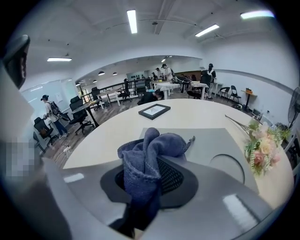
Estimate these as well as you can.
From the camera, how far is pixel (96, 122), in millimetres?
The range from the camera to pixel (96, 122) is 1549 mm.
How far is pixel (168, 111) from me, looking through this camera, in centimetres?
Along the camera's viewing axis, pixel (168, 111) is 39.0 cm out.
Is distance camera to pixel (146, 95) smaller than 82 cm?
No
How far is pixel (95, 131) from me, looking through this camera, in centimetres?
Pixel (95, 131) appears at a camera distance of 30.3 cm.
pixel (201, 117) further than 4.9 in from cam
Yes
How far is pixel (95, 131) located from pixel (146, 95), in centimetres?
The direct distance between pixel (95, 131) and pixel (146, 95) works out to 164.3 cm.
